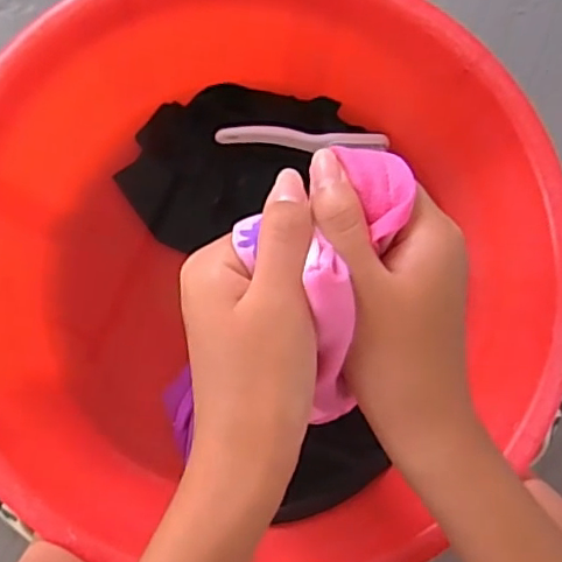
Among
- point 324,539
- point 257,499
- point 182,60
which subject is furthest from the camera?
point 182,60

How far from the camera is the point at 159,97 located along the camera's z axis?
728 mm

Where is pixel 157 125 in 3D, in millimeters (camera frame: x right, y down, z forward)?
(-140, -176, 758)

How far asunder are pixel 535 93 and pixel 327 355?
71.2 centimetres

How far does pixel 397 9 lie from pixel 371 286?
46.8 cm

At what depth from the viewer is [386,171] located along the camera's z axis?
253 millimetres

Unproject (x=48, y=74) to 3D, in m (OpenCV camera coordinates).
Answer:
(-0.213, -0.189, 0.611)

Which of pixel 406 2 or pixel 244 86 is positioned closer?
pixel 406 2

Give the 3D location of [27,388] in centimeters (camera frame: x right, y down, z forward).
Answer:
(-24.6, 10.5, 64.0)

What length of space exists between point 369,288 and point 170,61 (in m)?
0.529

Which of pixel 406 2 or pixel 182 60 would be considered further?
pixel 182 60

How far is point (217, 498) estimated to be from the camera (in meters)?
0.223

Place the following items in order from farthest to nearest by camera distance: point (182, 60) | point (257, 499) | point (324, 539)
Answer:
point (182, 60) → point (324, 539) → point (257, 499)

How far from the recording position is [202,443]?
0.236 meters

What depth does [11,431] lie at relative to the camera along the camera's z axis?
0.580 metres

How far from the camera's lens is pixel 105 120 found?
2.302ft

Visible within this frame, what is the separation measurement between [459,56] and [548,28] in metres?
0.287

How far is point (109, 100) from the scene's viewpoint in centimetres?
68.6

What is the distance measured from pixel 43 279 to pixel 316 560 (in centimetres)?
40.6

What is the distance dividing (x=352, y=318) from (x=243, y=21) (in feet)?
1.691

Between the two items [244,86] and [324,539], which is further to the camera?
[244,86]

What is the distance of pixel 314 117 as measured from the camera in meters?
0.770

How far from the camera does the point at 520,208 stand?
64.2 centimetres
